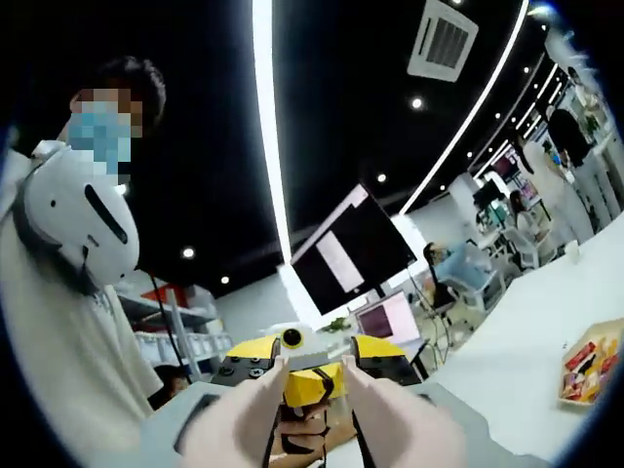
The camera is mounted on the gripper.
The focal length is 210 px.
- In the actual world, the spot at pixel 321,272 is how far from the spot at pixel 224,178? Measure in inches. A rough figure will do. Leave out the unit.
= 76
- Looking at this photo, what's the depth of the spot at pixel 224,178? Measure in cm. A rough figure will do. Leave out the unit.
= 224
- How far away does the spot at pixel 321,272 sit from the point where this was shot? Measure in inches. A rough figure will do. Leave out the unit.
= 39
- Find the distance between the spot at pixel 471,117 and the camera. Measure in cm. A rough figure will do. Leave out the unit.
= 231
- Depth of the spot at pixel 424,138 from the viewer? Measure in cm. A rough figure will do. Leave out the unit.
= 298
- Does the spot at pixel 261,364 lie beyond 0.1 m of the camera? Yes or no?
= no
